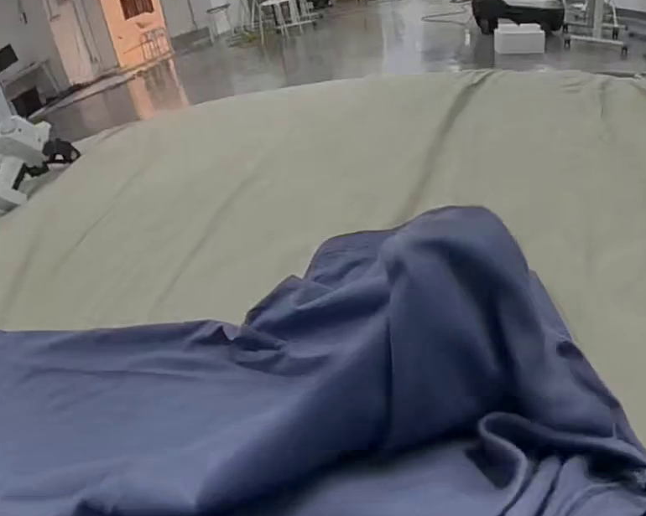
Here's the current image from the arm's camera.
**Depth-wise, how much farther is the point at (158, 28) than the point at (131, 95) (feet)?**
around 5 ft

**Which has the lower depth value, the point at (483, 55) or the point at (608, 67)?**
the point at (608, 67)

**Which is more close to camera, the point at (584, 327) or the point at (440, 107)?**
the point at (584, 327)

**How far from the camera would you say the point at (182, 92) is (feet)?**
around 14 ft

